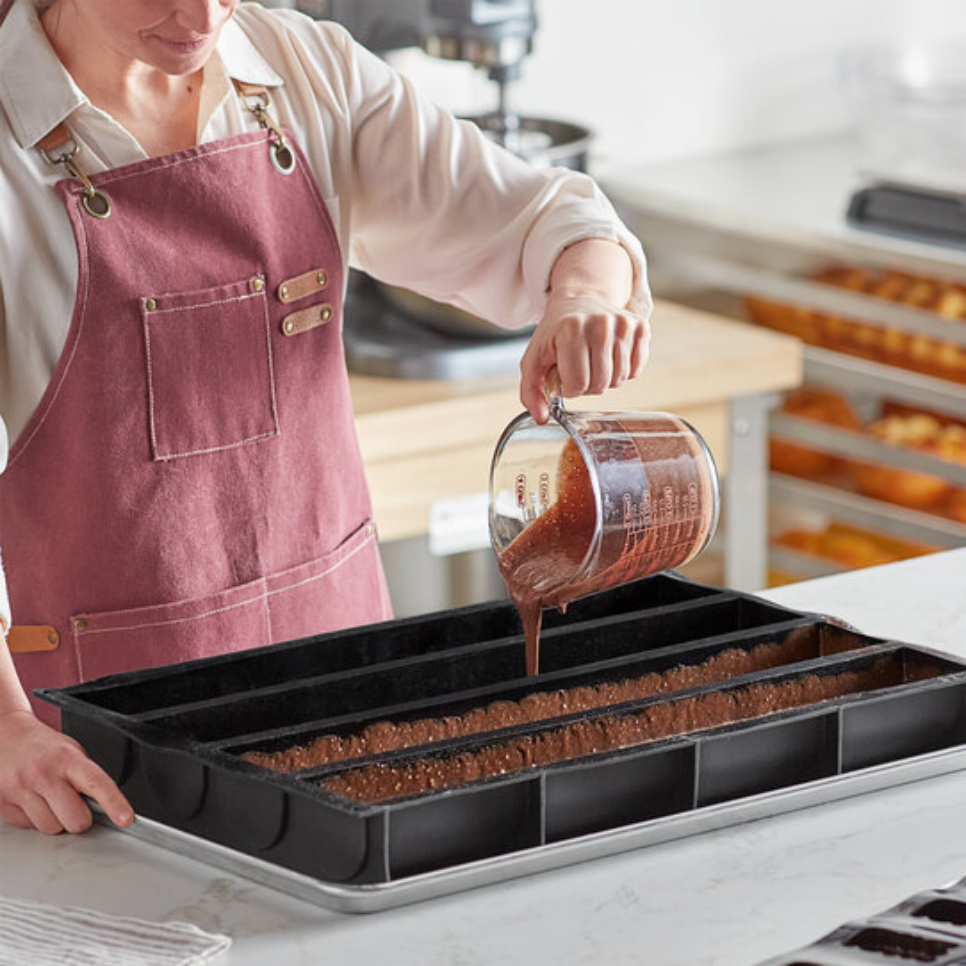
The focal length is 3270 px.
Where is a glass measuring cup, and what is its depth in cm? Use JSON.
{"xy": [597, 503], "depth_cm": 247.8}
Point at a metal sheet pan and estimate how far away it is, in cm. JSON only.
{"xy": [587, 845], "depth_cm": 234.7}
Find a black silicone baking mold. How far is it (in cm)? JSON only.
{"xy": [482, 667], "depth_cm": 259.0}
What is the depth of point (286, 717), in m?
2.508
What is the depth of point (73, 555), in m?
2.872
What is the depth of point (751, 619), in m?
2.684
